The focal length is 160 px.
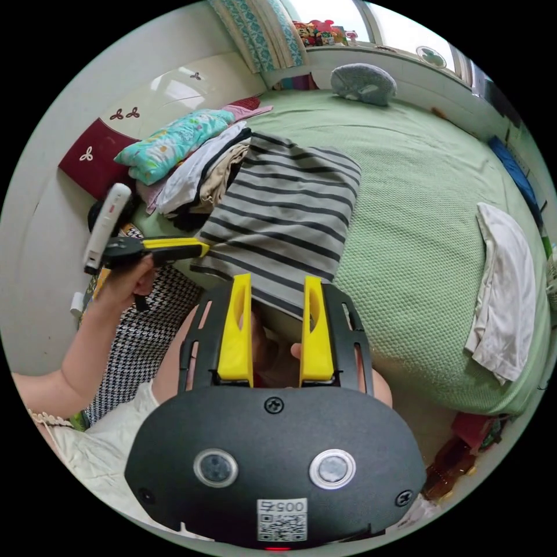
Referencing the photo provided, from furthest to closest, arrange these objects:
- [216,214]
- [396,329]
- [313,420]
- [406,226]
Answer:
[216,214] > [406,226] > [396,329] > [313,420]

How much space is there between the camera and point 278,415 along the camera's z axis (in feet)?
0.14

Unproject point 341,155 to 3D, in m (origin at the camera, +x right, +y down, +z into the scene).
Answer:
(0.142, -0.291, 0.291)

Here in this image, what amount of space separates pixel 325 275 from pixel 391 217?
0.17 meters

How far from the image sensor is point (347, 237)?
257mm

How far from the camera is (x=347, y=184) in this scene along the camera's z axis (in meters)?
0.27

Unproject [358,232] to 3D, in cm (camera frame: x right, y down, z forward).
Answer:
(13.7, -8.5, 25.5)

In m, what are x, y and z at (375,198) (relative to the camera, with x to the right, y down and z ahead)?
(0.191, -0.166, 0.265)

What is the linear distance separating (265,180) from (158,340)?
831 mm

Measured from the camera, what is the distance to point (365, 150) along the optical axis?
0.31m

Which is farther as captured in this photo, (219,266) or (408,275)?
(219,266)

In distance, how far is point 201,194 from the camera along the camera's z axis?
30.7 cm

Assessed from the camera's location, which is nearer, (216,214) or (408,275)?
(408,275)

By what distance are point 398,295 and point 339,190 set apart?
0.21 m

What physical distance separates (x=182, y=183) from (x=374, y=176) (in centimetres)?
45.9

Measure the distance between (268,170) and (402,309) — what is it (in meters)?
0.36

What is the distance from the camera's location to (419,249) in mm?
213

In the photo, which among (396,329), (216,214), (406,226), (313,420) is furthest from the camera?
(216,214)

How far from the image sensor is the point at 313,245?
24.7 cm

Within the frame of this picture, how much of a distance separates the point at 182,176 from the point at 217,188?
0.15 metres

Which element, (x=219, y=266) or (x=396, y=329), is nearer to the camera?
(x=396, y=329)

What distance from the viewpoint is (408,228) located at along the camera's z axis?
9.00 inches

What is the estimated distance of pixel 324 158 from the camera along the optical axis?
0.28 meters
